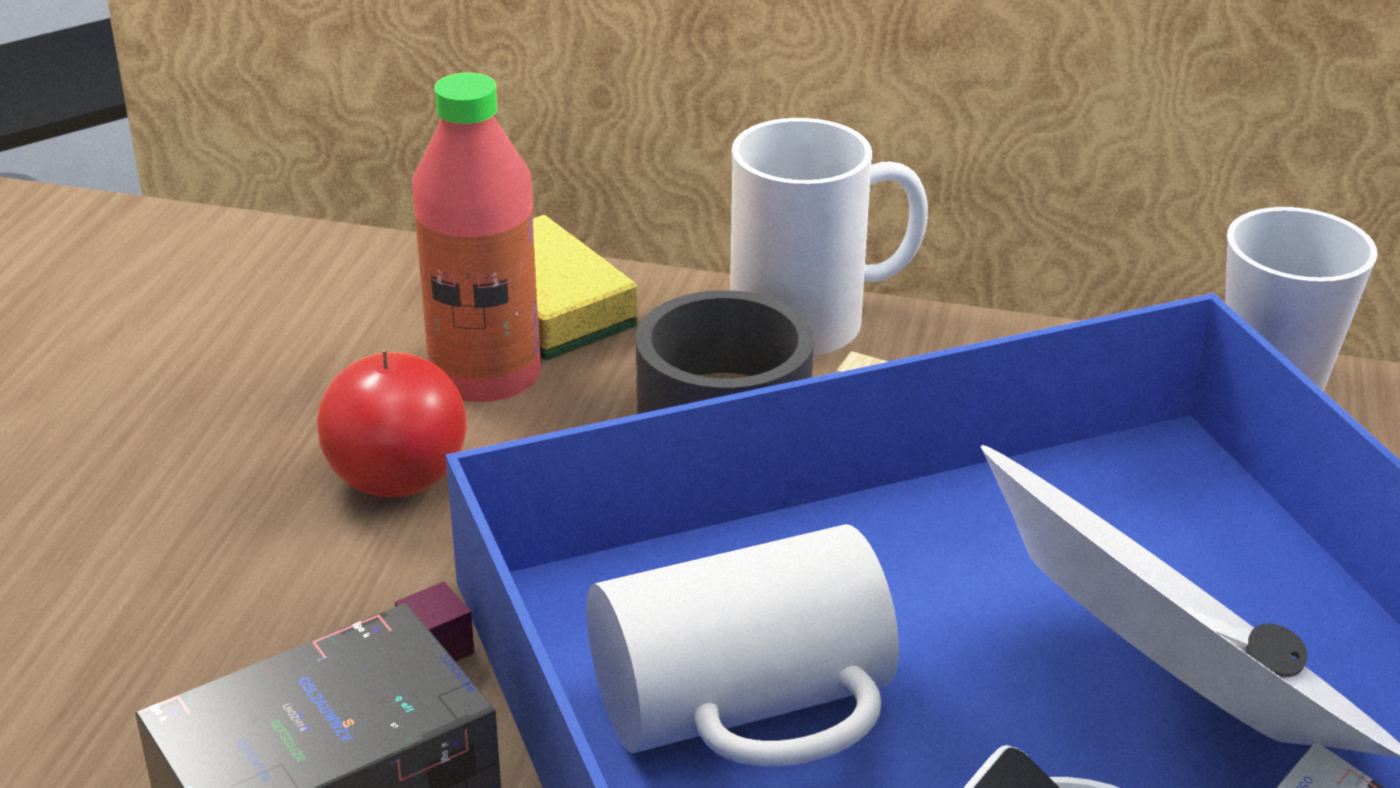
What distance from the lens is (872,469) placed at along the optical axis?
97.2 centimetres

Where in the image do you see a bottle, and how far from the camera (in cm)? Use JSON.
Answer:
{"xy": [477, 247], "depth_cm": 99.0}

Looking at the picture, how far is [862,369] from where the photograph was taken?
937 millimetres

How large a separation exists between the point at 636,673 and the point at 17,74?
126.6cm

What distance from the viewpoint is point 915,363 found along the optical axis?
944mm

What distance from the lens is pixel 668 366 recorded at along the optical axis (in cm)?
98.7

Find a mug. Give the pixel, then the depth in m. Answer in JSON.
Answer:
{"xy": [746, 645], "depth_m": 0.797}

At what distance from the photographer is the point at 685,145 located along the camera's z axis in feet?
4.669

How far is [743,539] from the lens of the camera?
94.5 centimetres

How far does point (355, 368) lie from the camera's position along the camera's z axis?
95.4 cm

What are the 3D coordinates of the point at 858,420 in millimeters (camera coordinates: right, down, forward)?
(77, 13, 951)

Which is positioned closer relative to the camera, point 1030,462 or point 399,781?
point 399,781

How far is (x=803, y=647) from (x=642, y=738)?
7.5cm

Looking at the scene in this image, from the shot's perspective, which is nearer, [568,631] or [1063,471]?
[568,631]

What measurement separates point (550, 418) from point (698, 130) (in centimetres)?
43.9

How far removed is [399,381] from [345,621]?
120 mm

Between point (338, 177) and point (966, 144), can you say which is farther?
point (338, 177)

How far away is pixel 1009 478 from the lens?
752 mm

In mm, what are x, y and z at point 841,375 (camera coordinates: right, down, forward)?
(67, -9, 933)
